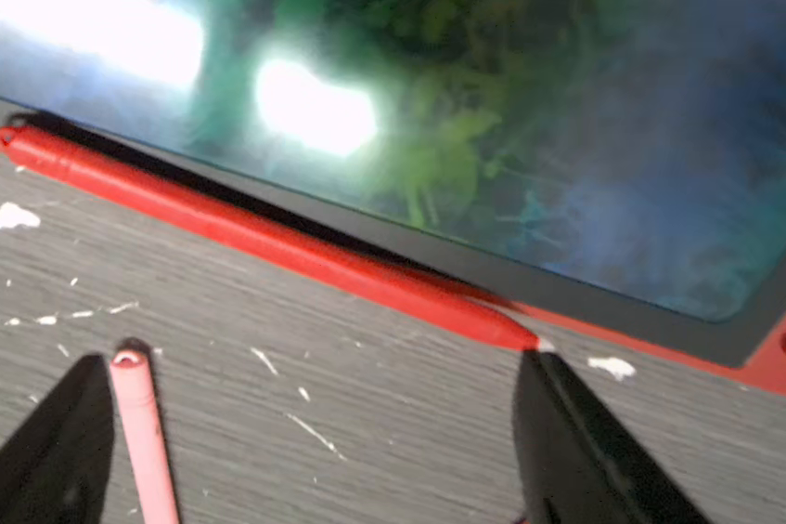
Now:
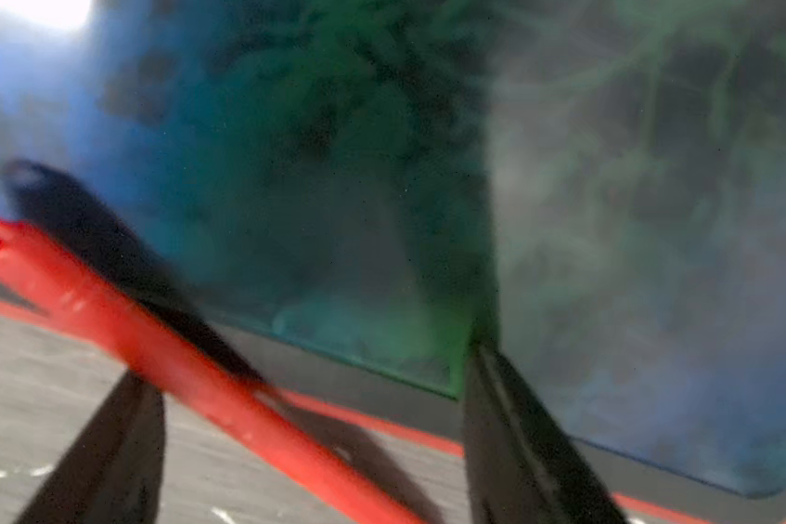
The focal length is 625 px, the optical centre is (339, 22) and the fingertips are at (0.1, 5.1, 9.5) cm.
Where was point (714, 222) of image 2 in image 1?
[578, 46]
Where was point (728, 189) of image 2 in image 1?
[578, 15]
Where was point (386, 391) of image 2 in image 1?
[362, 223]
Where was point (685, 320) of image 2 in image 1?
[587, 140]
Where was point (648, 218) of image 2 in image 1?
[523, 48]
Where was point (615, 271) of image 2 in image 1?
[513, 99]
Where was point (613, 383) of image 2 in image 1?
[546, 207]
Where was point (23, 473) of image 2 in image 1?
[104, 311]
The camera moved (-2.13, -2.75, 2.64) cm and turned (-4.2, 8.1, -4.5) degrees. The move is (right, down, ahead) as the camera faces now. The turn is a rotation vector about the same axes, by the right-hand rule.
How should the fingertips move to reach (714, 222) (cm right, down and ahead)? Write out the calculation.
Same point in image 1: (578, 46)
Lens distortion: small
Without the rotation = (578, 46) rotated by (4.2, -8.1, 4.5) degrees = (480, 15)
Shift in x = 480 - 714 = -234 px
Pixels from centre = 480 - 339 = 141 px
Depth = (focal length × move right - pixels from centre × move ahead) / shift = (625 × (-2.13) - 141 × 2.64) / (-234) = (-1331.25 - 372.24) / (-234) = -1703.49 / (-234) = 7.3 cm
Right of the camera = (x - centre x) × depth / focal length = (714 - 339) × 7.3 / 625 = 4.4 cm
Down from the camera = (y - centre y) × depth / focal length = (222 - 22) × 7.3 / 625 = 2.3 cm
Offset = (right, down, depth) - fingertips = (4.4, 2.3, 7.3) - (0.1, 5.1, 9.5) = (4.3, -2.8, -2.2) cm
If I closed now, would that point be between the fingertips? no
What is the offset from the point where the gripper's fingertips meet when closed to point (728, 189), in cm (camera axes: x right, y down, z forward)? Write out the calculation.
Same point in image 1: (578, 15)
Lens distortion: small
Without the rotation = (578, 15) rotated by (4.2, -8.1, 4.5) degrees = (483, -15)
Shift in x = 483 - 728 = -245 px
Pixels from centre = 483 - 339 = 144 px
Depth = (focal length × move right - pixels from centre × move ahead) / shift = (625 × (-2.13) - 144 × 2.64) / (-245) = (-1331.25 - 380.16) / (-245) = -1711.41 / (-245) = 7.0 cm
Right of the camera ≈ 4.4 cm
Down from the camera ≈ 1.7 cm
Offset = (right, down, depth) - fingertips = (4.4, 1.7, 7.0) - (0.1, 5.1, 9.5) = (4.3, -3.4, -2.5) cm
If I closed now, would that point be between the fingertips? no
